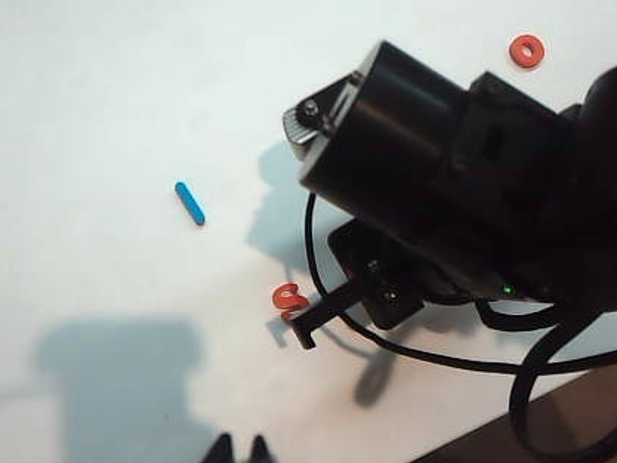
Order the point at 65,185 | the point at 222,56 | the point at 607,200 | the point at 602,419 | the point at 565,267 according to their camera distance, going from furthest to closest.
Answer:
the point at 602,419
the point at 222,56
the point at 65,185
the point at 565,267
the point at 607,200

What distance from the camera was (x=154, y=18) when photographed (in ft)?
1.537

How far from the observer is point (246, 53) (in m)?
0.469

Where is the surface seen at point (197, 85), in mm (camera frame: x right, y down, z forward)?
(-77, -102, 460)

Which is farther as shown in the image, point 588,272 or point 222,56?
point 222,56

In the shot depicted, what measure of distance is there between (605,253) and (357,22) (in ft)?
1.133

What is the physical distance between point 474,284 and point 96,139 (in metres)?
0.293

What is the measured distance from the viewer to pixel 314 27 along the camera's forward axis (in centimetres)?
47.9

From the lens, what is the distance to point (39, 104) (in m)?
0.445

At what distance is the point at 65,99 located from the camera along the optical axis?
447mm

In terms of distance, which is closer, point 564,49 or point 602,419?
point 564,49

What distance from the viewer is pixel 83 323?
1.357 ft

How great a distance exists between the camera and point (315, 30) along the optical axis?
0.479 m

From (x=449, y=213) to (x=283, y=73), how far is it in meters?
0.281

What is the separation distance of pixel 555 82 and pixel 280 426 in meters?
0.310

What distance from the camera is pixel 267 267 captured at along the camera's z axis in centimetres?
43.4

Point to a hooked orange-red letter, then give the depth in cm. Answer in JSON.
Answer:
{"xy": [292, 298], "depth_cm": 42.8}

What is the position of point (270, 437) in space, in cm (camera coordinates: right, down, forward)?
(-2.3, 12.2, 40.9)
